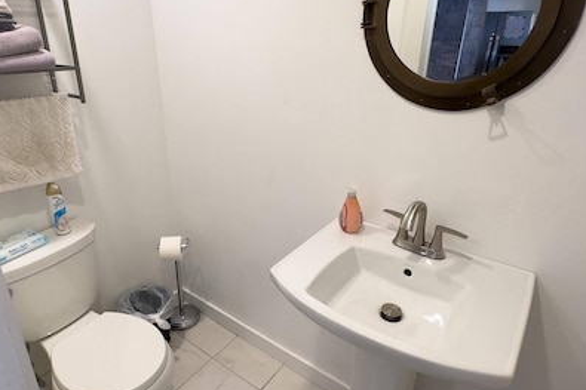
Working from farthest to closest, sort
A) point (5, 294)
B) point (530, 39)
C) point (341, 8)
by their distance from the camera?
point (341, 8)
point (530, 39)
point (5, 294)

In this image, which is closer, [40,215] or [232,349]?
[40,215]

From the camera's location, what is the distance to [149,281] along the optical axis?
76.9 inches

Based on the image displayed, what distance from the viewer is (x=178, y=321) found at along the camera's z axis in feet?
6.43

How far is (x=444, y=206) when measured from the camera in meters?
1.13

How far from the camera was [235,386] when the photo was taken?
1.64m

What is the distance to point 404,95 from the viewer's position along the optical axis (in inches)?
43.6

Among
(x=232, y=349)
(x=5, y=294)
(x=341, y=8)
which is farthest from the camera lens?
(x=232, y=349)

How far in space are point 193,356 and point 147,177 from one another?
2.95 feet

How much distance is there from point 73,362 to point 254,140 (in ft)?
3.30

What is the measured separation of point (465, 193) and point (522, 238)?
0.18 metres

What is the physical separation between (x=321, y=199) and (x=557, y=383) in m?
0.87

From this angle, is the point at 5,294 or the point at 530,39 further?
the point at 530,39

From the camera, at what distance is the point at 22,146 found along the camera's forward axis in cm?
126

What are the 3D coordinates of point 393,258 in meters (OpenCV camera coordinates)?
(0.30, 0.19, 1.14)

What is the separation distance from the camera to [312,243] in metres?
1.18

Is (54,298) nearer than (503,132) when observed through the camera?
No

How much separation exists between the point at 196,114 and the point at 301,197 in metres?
0.62

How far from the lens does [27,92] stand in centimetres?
131

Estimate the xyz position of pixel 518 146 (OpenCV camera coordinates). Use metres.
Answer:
(0.57, -0.12, 0.99)

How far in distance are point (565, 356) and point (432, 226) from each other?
482 millimetres

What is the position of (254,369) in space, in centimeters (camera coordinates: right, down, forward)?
(-19, 82, 173)

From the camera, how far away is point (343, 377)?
159 cm
